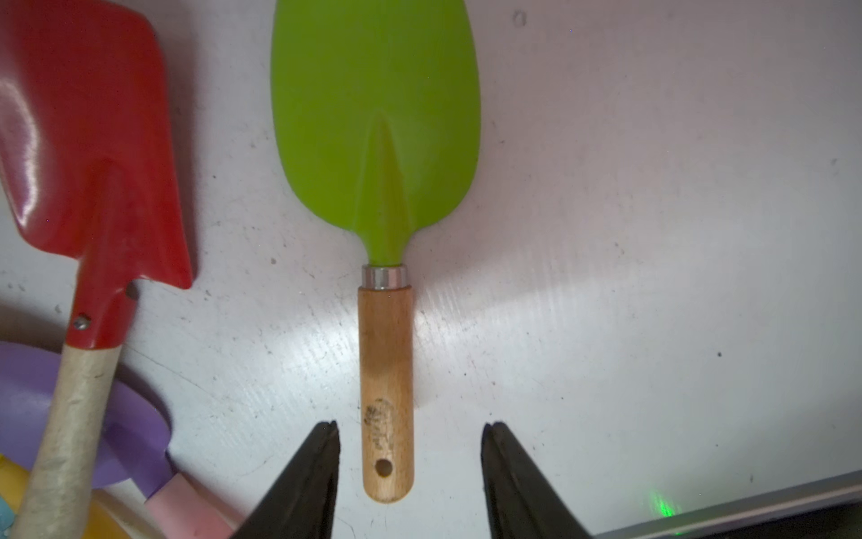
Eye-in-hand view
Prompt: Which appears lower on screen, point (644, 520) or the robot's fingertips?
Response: Point (644, 520) is lower in the frame.

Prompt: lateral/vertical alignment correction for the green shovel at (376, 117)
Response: 0.6 in to the left and 3.3 in up, then it's aligned.

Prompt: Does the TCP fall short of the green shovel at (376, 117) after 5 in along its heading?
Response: nope

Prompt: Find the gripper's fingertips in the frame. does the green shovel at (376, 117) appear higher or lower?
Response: The green shovel at (376, 117) is higher in the frame.

